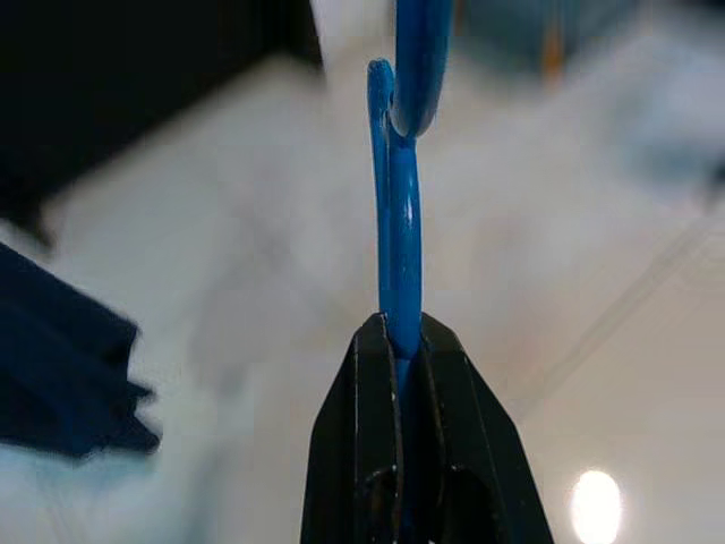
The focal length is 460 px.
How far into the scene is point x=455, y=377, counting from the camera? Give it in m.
0.077

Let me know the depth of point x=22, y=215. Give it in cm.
89.4

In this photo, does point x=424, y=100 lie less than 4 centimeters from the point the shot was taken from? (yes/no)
No

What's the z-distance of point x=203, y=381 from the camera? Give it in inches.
31.8

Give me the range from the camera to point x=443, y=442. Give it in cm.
6.7

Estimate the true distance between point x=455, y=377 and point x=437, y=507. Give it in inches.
0.8

